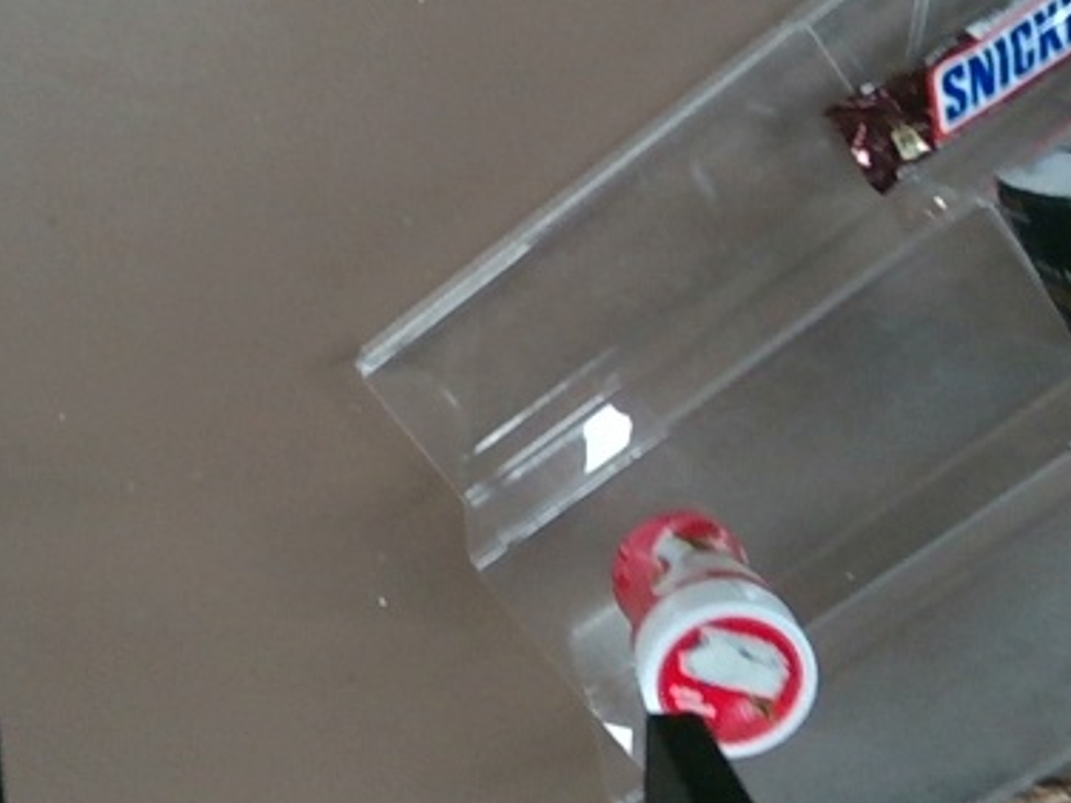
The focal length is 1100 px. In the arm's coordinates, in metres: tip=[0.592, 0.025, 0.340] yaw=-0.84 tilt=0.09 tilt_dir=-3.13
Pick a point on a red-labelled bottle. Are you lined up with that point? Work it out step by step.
Red-labelled bottle: at (707, 633)
Spot straight below the gripper: (423, 314)
Gap right in the image ≈ 0.093 m
Gap up in the image ≈ -0.073 m
Image right, in the arm's axes = (cos(yaw), sin(yaw)) = (cos(-0.84), sin(-0.84)) = (0.667, -0.745)
Image up, in the arm's axes = (-sin(yaw), cos(yaw)) = (0.745, 0.667)
Move = gap right * image right + gap up * image up = 0.093 * (0.667, -0.745) + (-0.073) * (0.745, 0.667) = (0.008, -0.118) m
Goal = tip + move = (0.592, 0.025) + (0.008, -0.118) = (0.600, -0.093) m
Distance to move = sqrt(0.008^2 + (-0.118)^2) = 0.118 m
Lined up (within 0.02 m)? 0.118 >= 0.02, so no
